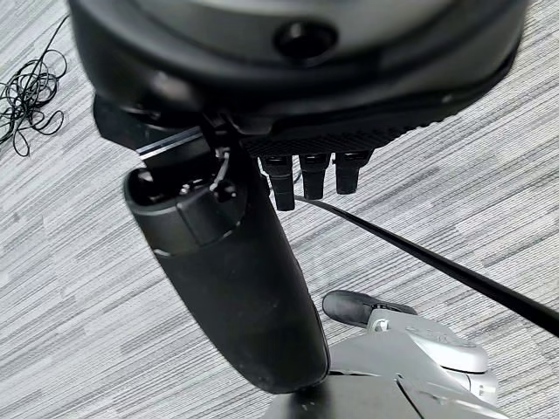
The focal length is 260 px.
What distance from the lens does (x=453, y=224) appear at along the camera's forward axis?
0.591 m

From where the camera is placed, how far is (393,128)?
0.063 meters

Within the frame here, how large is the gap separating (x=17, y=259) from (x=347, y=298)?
116.9cm

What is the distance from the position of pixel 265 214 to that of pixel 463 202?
664 millimetres

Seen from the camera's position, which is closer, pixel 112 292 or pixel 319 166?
pixel 319 166

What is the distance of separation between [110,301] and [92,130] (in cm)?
57.9

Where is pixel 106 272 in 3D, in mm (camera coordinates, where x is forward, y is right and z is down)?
(790, -523, 169)

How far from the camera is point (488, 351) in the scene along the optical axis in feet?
1.796

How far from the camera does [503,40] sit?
0.042 metres

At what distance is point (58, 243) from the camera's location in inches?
34.58

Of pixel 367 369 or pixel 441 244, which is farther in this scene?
pixel 441 244

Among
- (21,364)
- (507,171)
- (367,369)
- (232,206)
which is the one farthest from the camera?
(21,364)

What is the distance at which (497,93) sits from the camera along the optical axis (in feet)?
1.979

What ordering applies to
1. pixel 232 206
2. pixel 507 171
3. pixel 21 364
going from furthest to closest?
pixel 21 364
pixel 507 171
pixel 232 206

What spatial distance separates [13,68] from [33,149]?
484mm

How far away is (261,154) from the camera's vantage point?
0.252 feet

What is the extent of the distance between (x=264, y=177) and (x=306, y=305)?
0.154 ft

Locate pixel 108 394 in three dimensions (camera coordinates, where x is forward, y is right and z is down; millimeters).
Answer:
(741, -487, 508)

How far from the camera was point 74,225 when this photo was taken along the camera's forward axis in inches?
33.93

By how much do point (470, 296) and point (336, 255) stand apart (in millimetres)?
291

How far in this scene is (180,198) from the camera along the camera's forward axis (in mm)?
63

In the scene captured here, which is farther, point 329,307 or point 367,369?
point 329,307

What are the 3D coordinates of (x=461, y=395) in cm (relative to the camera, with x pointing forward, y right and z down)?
(18.1, 12.6, 12.5)
